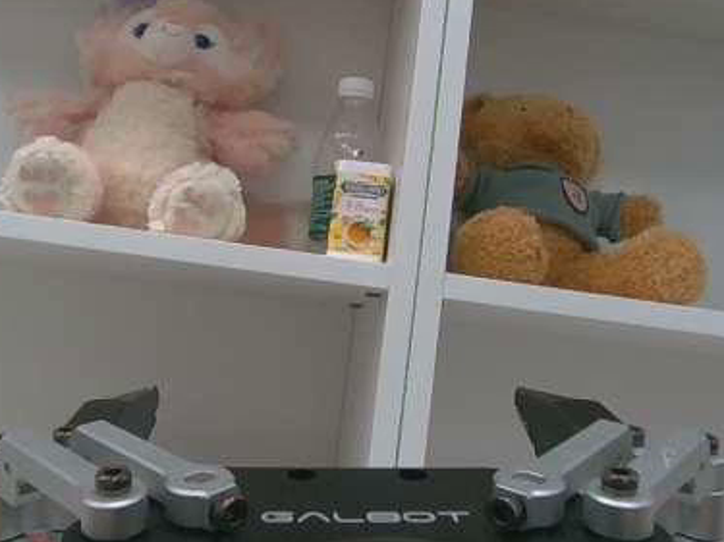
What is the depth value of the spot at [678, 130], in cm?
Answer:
approx. 83 centimetres
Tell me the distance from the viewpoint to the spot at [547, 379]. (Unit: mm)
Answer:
approx. 781 millimetres
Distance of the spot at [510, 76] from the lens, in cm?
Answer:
approx. 81 centimetres
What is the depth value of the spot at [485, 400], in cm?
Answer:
approx. 78 centimetres
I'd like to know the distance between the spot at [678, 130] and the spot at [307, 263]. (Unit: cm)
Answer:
approx. 50 centimetres
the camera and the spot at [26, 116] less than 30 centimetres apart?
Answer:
no
